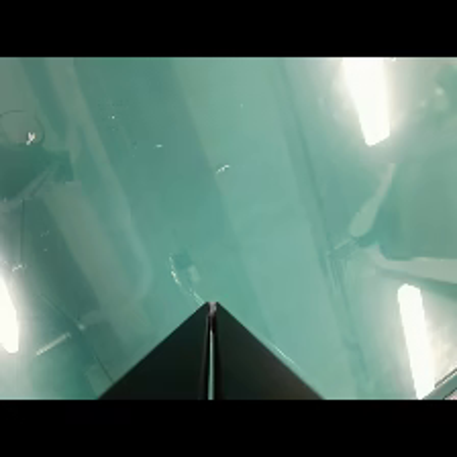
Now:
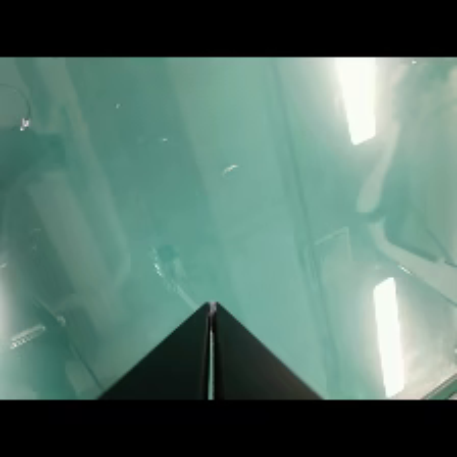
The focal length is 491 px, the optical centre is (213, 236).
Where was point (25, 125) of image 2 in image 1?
[31, 139]
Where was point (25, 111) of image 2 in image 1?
[31, 125]
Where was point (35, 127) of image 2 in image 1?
[41, 139]
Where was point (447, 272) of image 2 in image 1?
out of view
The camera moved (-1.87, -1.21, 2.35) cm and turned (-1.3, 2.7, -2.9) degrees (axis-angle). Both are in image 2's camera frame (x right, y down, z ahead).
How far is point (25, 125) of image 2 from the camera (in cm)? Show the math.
Match in image 1: (31, 139)
Lens distortion: small
Corrected for the turn = (31, 139) rotated by (1.3, -2.7, 2.9) degrees = (9, 116)
Parallax in x = 9 - 25 = -16 px
Pixels from centre = 9 - 213 = -204 px
Depth = (focal length · move right - pixels from centre · move ahead) / parallax = (491 · (-1.87) - (-204) · 2.35) / (-16) = (-918.17 - (-479.4)) / (-16) = -438.77 / (-16) = 27.4 cm
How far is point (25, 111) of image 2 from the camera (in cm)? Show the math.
Match in image 1: (31, 125)
Lens distortion: small
Corrected for the turn = (31, 125) rotated by (1.3, -2.7, 2.9) degrees = (9, 101)
Parallax in x = 9 - 25 = -16 px
Pixels from centre = 9 - 213 = -204 px
Depth = (focal length · move right - pixels from centre · move ahead) / parallax = (491 · (-1.87) - (-204) · 2.35) / (-16) = (-918.17 - (-479.4)) / (-16) = -438.77 / (-16) = 27.4 cm
